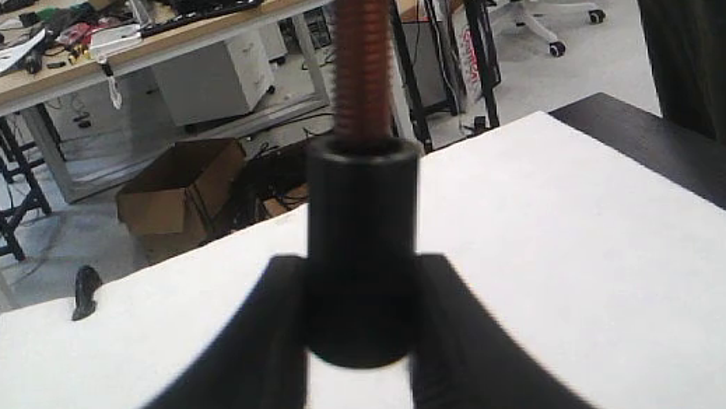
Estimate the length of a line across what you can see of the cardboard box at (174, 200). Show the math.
True size ≈ 36.1 cm
Edges: (123, 222), (237, 174)
Size in the image = √((237 − 123)² + (222 − 174)²) = 124 px
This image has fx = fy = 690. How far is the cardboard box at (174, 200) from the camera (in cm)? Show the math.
Depth = focal length × true size ÷ size in the image = 690 × 36.1 ÷ 124 = 200.9 cm
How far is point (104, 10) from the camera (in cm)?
202.5
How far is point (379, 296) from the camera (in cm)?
10.5
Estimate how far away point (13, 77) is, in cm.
167.3
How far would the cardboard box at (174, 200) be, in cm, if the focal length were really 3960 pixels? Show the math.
Depth = focal length × true size ÷ size in the image = 3960 × 36.1 ÷ 124 = 1152.9 cm
